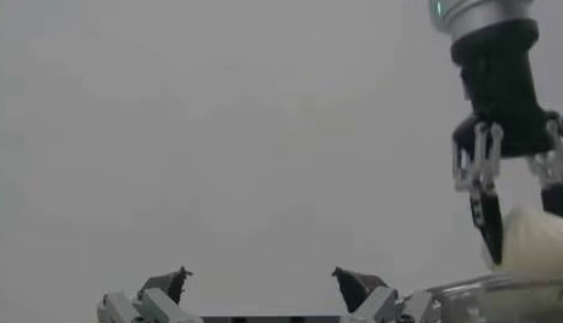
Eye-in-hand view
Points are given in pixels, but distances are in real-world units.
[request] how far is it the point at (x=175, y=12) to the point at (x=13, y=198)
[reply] 15.8 in
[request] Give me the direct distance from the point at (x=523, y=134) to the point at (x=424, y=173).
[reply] 16.1 in
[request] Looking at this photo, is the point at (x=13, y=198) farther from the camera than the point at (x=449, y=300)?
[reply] yep
